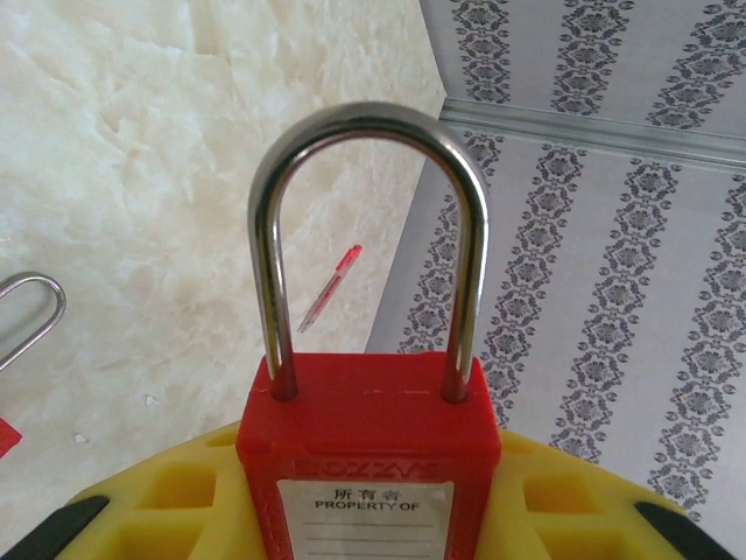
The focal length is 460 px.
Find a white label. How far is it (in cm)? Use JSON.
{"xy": [338, 519], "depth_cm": 7.4}
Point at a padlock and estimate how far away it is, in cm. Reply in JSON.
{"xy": [368, 452], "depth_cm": 6.6}
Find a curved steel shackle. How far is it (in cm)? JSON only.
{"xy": [368, 119], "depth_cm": 5.5}
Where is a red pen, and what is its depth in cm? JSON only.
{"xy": [353, 253], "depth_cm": 57.1}
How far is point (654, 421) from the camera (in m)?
0.65
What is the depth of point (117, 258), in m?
0.26
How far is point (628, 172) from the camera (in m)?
0.70
